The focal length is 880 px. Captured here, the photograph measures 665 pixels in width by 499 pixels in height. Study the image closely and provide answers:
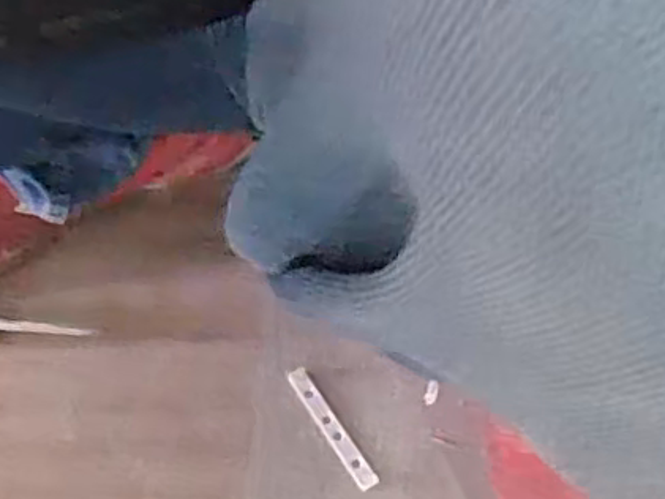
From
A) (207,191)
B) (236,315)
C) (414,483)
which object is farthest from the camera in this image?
(207,191)

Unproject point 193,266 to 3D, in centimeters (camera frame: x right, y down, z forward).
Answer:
(-8.9, 1.1, 57.4)

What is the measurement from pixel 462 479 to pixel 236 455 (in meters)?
0.129

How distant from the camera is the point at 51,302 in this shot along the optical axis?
1.836 feet

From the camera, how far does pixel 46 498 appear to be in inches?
19.39

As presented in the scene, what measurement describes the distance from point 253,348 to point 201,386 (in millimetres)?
38

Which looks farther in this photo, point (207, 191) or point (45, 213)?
point (207, 191)

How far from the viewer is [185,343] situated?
545mm

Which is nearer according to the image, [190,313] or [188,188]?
[190,313]

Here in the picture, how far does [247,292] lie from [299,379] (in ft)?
0.230

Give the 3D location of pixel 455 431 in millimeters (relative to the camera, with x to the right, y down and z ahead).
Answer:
(71, 106, 504)

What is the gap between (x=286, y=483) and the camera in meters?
0.490

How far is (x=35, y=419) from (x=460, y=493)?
0.809ft

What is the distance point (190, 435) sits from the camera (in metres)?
0.512

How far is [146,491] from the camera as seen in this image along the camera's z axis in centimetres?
49.3

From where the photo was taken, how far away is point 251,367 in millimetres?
533

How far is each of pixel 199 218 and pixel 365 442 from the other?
19.5 cm

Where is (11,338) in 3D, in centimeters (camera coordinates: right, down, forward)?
(-19.4, 5.5, 54.8)

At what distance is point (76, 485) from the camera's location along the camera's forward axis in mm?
496

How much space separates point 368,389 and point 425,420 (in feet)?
0.126

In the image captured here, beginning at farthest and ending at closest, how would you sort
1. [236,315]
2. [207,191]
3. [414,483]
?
1. [207,191]
2. [236,315]
3. [414,483]

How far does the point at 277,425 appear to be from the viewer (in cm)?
51.1

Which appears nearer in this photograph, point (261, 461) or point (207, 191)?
point (261, 461)
